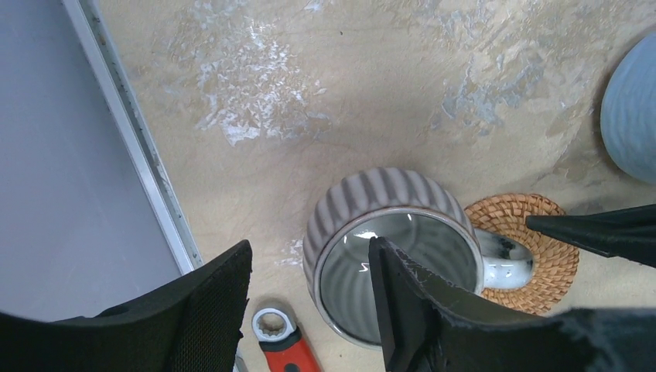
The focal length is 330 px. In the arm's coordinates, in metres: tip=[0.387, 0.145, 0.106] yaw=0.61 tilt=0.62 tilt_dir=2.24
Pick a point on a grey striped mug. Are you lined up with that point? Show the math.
Grey striped mug: pixel (388, 203)
Where the gripper would land, going straight down: (318, 231)
Error right in the picture ≈ 0.034 m
Error up in the picture ≈ 0.017 m
Picture right, in the arm's axes = (cos(yaw), sin(yaw)) = (cos(0.61), sin(0.61)) = (0.820, 0.573)
Picture up, in the arm's axes = (-sin(yaw), cos(yaw)) = (-0.573, 0.820)
Move = error right × picture right + error up × picture up = 0.034 × (0.820, 0.573) + 0.017 × (-0.573, 0.820) = (0.018, 0.033) m
Target = tip + move = (0.387, 0.145) + (0.018, 0.033) = (0.405, 0.178) m
Distance to move = √(0.018² + 0.033²) = 0.038 m
Lined up (within 0.02 m)? 0.038 ≥ 0.02, so no
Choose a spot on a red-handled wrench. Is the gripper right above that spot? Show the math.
Red-handled wrench: pixel (283, 345)
Where the gripper would land, going straight down: (318, 231)
Error right in the picture ≈ -0.032 m
Error up in the picture ≈ -0.113 m
Picture right, in the arm's axes = (cos(yaw), sin(yaw)) = (cos(0.61), sin(0.61)) = (0.820, 0.573)
Picture up, in the arm's axes = (-sin(yaw), cos(yaw)) = (-0.573, 0.820)
Move = error right × picture right + error up × picture up = -0.032 × (0.820, 0.573) + (-0.113) × (-0.573, 0.820) = (0.039, -0.111) m
Target = tip + move = (0.387, 0.145) + (0.039, -0.111) = (0.426, 0.034) m
Distance to move = √(0.039² + (-0.111)²) = 0.118 m
Lined up (within 0.02 m)? 0.118 ≥ 0.02, so no
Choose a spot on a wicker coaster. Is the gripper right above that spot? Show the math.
Wicker coaster: pixel (497, 213)
Where the gripper would land, going straight down: (318, 231)
Error right in the picture ≈ 0.122 m
Error up in the picture ≈ -0.009 m, after correcting for the viewing angle (in raw pixels, the point is above the landing spot)
Picture right, in the arm's axes = (cos(yaw), sin(yaw)) = (cos(0.61), sin(0.61)) = (0.820, 0.573)
Picture up, in the arm's axes = (-sin(yaw), cos(yaw)) = (-0.573, 0.820)
Move = error right × picture right + error up × picture up = 0.122 × (0.820, 0.573) + (-0.009) × (-0.573, 0.820) = (0.105, 0.063) m
Target = tip + move = (0.387, 0.145) + (0.105, 0.063) = (0.492, 0.208) m
Distance to move = √(0.105² + 0.063²) = 0.122 m
Lined up (within 0.02 m)? 0.122 ≥ 0.02, so no
